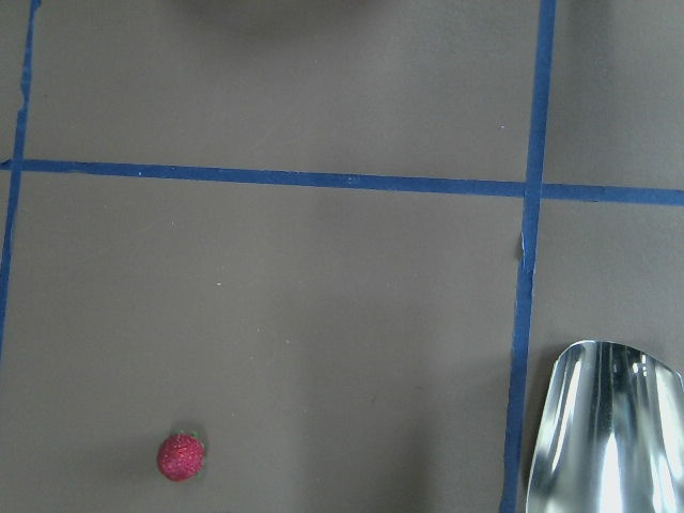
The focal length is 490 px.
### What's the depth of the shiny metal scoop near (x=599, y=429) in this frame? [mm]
around 305mm

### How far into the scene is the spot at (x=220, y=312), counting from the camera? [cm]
around 36.4cm

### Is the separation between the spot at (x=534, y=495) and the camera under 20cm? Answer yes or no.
no

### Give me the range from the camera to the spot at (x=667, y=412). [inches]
around 11.8in

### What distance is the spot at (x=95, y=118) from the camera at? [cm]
around 39.0cm

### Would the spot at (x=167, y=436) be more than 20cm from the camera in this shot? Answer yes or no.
yes

